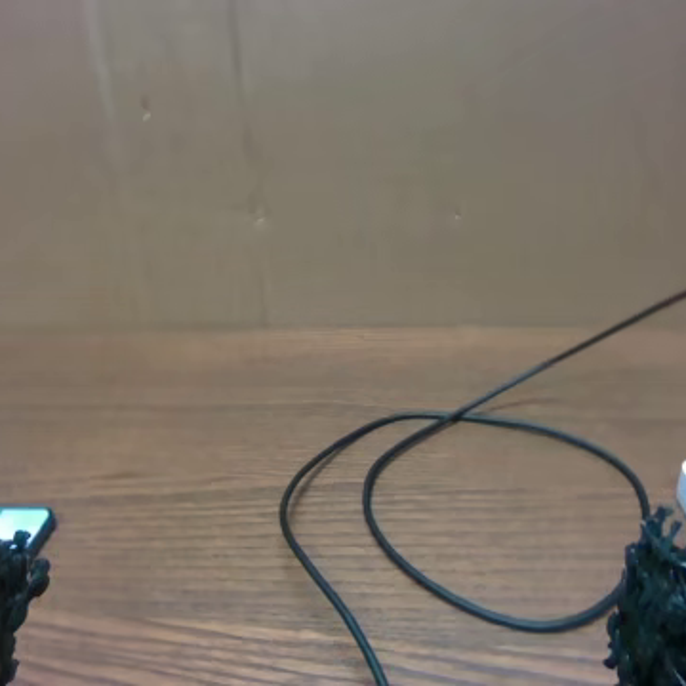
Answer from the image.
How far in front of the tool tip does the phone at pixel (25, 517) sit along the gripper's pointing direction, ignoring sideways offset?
0.237 m
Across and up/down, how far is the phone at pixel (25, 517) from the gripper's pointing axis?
0.194 m left, 0.194 m down
